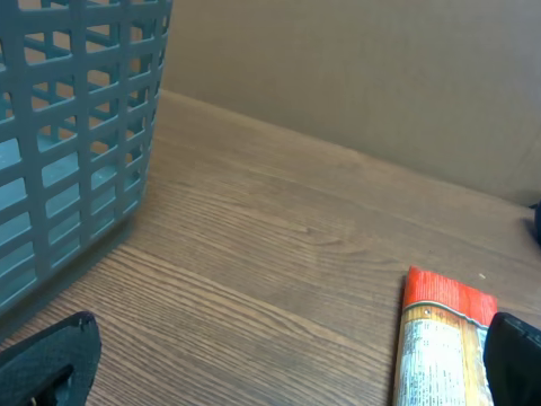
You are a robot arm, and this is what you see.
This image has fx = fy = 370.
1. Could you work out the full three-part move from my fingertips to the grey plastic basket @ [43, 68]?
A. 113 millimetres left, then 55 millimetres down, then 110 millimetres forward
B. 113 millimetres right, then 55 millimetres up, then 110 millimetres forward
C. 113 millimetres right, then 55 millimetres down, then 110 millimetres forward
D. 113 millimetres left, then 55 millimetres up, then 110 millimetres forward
D.
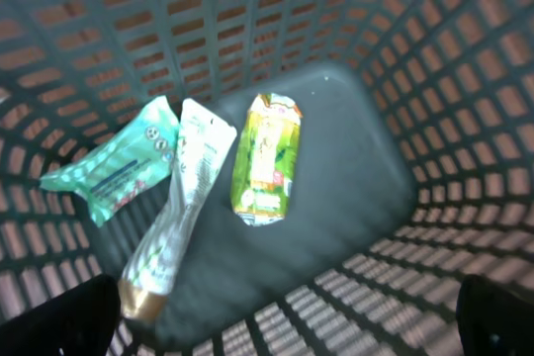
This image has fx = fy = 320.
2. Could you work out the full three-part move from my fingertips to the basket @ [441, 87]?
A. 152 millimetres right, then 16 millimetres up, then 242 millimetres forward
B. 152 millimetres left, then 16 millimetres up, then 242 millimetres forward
A.
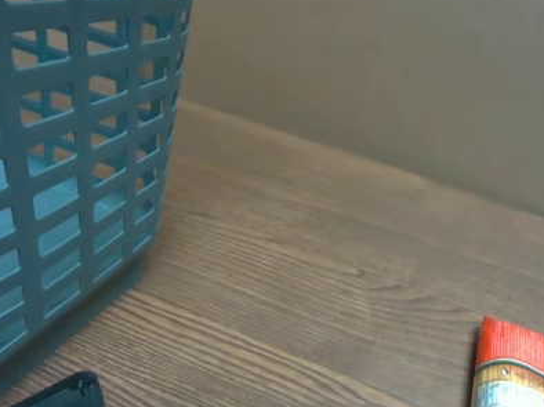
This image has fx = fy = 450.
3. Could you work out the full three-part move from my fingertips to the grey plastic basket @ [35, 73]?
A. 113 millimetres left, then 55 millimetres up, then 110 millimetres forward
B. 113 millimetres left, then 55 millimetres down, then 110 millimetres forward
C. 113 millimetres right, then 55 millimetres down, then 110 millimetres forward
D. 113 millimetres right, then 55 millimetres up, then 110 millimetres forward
A.
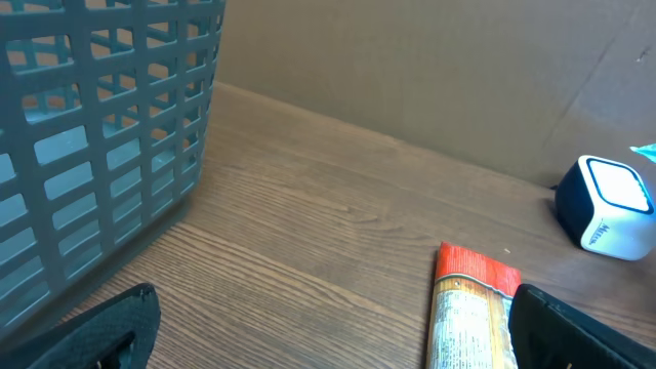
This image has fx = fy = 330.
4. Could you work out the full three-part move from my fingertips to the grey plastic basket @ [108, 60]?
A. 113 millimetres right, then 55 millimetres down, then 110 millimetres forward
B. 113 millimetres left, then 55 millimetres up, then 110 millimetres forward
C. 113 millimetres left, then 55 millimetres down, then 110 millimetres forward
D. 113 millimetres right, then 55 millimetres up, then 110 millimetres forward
B.
